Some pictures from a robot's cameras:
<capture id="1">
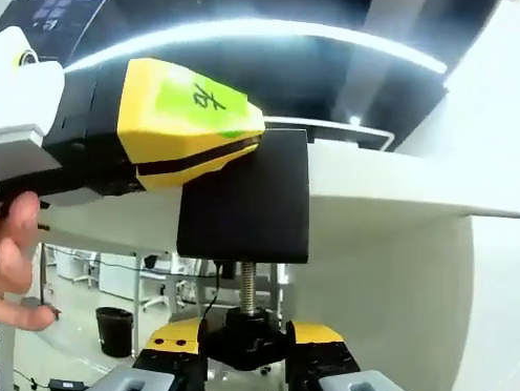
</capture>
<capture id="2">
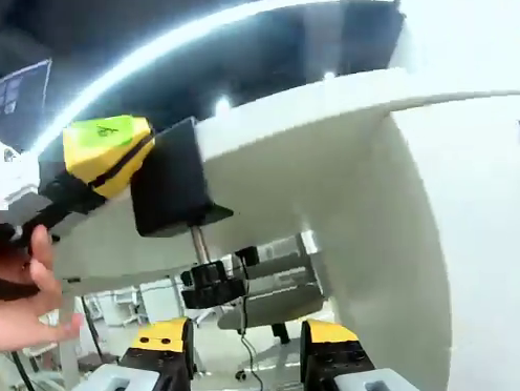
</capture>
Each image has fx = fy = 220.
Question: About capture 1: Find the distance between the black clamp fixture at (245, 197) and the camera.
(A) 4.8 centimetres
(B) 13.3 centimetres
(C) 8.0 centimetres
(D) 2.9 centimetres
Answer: (C) 8.0 centimetres

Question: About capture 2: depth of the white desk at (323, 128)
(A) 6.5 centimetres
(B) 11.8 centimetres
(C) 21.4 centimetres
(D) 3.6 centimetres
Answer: (B) 11.8 centimetres

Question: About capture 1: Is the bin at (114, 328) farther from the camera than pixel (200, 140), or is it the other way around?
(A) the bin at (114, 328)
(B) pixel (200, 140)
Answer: (A) the bin at (114, 328)

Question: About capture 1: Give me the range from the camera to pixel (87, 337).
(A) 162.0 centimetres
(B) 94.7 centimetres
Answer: (B) 94.7 centimetres

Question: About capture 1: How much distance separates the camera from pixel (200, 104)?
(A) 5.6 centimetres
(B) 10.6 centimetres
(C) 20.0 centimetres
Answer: (A) 5.6 centimetres

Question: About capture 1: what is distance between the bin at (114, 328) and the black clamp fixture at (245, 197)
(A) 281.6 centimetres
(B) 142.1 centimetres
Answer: (B) 142.1 centimetres

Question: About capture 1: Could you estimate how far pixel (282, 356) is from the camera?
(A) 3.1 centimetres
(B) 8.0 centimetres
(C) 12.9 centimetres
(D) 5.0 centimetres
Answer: (B) 8.0 centimetres

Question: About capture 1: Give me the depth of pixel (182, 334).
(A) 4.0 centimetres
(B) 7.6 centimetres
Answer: (B) 7.6 centimetres

